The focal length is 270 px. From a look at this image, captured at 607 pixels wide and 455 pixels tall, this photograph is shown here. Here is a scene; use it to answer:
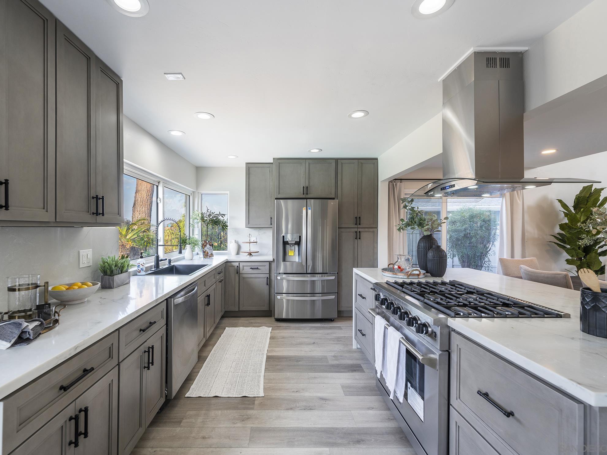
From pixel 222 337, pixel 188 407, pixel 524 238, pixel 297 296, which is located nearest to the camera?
pixel 188 407

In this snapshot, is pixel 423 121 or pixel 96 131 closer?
pixel 96 131

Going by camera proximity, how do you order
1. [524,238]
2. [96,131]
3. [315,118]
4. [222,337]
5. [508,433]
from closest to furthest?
[508,433]
[96,131]
[315,118]
[222,337]
[524,238]

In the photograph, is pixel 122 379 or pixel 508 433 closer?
pixel 508 433

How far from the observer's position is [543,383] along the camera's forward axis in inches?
35.6

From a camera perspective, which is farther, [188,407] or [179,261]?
[179,261]

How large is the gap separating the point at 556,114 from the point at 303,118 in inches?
84.8

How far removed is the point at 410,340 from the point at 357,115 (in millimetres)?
2025

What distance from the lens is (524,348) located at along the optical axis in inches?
40.2

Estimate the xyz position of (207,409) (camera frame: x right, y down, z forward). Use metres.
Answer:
(-0.72, 1.37, 2.02)

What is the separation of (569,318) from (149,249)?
3695 millimetres

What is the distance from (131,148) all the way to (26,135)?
5.26 feet

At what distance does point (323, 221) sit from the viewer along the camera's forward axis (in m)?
4.09

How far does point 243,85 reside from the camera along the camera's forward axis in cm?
206

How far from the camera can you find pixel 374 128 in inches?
120

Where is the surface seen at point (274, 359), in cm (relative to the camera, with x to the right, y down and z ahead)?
(-31, 136, 281)

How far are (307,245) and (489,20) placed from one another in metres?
3.06

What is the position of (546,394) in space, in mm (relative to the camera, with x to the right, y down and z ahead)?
(753, 518, 889)

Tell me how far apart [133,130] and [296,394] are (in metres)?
2.93

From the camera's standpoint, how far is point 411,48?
169 centimetres

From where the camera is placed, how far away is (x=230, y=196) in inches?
189

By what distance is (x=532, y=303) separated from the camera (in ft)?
5.31

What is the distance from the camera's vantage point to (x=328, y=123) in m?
2.90
